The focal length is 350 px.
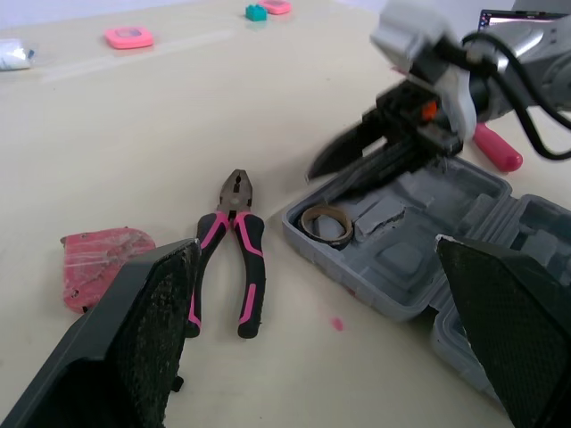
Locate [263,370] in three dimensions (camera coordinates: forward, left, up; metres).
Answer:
(0.193, 0.013, -0.086)

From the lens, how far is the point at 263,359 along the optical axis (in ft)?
0.647

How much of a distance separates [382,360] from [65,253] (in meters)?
0.206

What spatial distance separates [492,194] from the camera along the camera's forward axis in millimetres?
311

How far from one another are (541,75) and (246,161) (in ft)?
0.768

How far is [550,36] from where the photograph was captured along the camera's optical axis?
23.2 centimetres

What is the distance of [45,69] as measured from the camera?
1.439 ft

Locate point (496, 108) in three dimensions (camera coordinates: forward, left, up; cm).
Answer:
(24.3, -14.5, 7.4)

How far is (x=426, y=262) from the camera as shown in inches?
9.90

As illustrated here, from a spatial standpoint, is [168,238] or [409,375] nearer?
[409,375]

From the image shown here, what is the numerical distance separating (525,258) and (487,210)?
0.788 ft

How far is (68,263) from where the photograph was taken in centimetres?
21.7

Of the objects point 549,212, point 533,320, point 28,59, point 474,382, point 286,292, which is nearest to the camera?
point 533,320

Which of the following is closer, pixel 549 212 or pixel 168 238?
pixel 168 238

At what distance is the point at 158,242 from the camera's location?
0.823 feet

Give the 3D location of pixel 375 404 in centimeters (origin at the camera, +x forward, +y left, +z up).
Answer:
(18.4, -4.6, -10.0)

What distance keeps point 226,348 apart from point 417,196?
201 millimetres

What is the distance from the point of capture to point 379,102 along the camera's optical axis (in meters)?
0.255

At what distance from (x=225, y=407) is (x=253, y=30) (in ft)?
1.992

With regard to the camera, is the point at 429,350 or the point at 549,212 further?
the point at 549,212

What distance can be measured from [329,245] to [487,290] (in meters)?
0.172

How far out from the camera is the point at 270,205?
28.8 centimetres

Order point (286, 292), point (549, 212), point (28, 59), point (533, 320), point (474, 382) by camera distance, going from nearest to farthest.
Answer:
point (533, 320), point (474, 382), point (286, 292), point (549, 212), point (28, 59)
